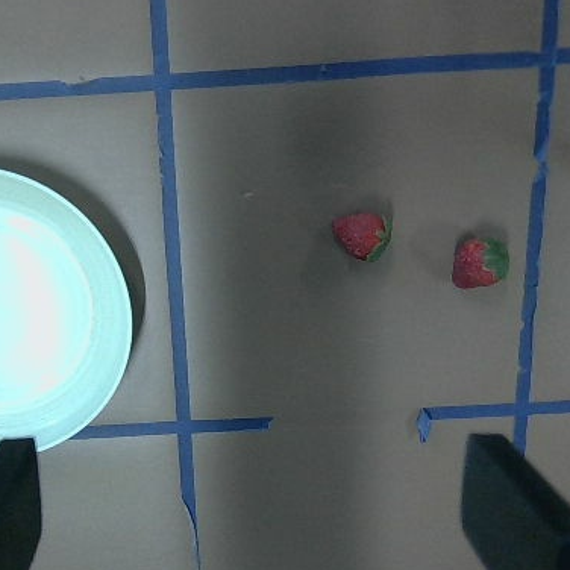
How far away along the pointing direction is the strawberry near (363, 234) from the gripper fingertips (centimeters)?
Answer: 29.0
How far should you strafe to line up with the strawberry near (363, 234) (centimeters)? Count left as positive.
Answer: -8.4
